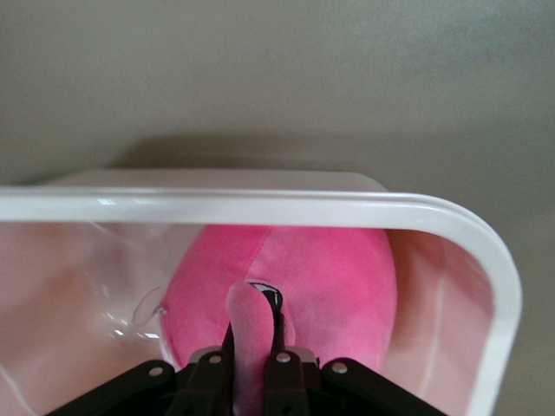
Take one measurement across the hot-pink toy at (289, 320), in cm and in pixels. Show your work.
Real size ≈ 13.3 cm
Opposite edges: (161, 320), (393, 320)
Size in the image = 393 - 161 = 232 px
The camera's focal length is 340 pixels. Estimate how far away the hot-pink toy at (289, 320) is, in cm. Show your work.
Depth = focal length · real size / size in the image = 340 · 13.3 / 232 = 19.5 cm
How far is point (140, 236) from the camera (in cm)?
29.8
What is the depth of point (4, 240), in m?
0.237
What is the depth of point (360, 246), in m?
0.196
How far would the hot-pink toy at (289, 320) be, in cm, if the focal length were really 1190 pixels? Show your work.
Depth = focal length · real size / size in the image = 1190 · 13.3 / 232 = 68.2 cm
